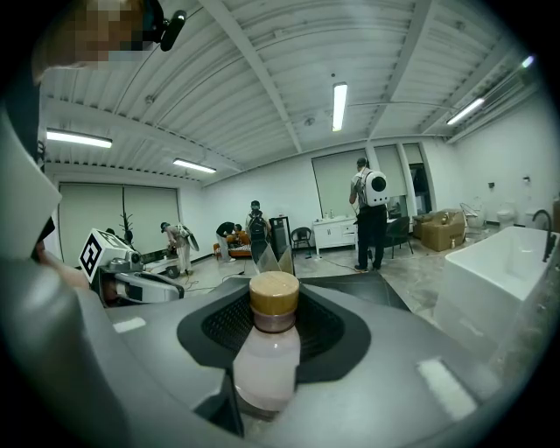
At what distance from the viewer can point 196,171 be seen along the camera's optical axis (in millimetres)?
3550

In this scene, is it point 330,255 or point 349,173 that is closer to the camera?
point 330,255

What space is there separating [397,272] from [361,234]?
2.580 ft

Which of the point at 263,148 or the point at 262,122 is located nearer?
the point at 262,122

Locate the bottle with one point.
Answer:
[268, 355]

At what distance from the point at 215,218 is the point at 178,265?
2021mm

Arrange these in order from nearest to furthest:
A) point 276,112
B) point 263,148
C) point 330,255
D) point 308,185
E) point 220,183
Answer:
point 276,112, point 330,255, point 263,148, point 308,185, point 220,183

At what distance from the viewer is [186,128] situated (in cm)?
171.1

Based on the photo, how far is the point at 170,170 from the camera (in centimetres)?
297.2

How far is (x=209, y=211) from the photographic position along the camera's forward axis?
14.648ft

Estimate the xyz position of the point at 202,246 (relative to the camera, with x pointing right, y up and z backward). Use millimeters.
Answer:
(-2717, -872, -4265)

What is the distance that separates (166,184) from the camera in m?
3.20

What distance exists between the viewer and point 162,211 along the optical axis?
124.90 inches

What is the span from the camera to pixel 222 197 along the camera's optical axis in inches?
168.48

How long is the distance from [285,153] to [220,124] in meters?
1.93

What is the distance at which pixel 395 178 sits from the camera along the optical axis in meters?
2.79

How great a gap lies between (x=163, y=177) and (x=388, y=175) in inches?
251.20

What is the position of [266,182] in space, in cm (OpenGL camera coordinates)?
(-38.5, 116.2, -381.8)
